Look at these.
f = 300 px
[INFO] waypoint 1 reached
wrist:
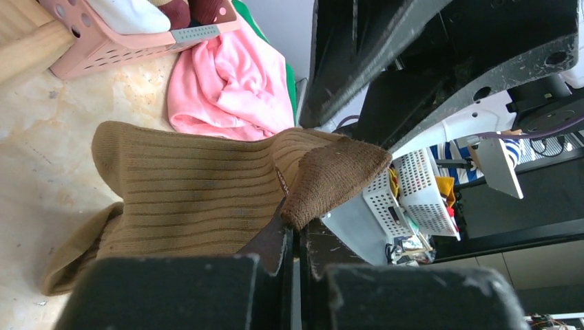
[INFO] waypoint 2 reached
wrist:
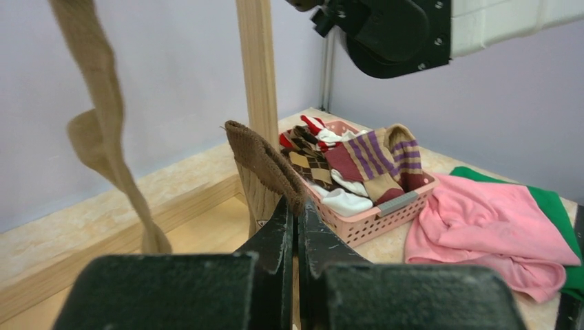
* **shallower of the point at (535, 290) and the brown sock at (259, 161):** The brown sock at (259, 161)
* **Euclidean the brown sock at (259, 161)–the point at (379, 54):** 101 mm
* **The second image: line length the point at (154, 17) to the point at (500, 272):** 727 mm
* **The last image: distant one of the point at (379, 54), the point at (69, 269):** The point at (69, 269)
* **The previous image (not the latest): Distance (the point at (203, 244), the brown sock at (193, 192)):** 28 mm
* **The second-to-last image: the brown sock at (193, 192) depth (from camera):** 158 mm
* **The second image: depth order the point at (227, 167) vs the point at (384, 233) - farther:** The point at (227, 167)
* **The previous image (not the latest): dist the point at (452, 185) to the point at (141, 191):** 882 mm
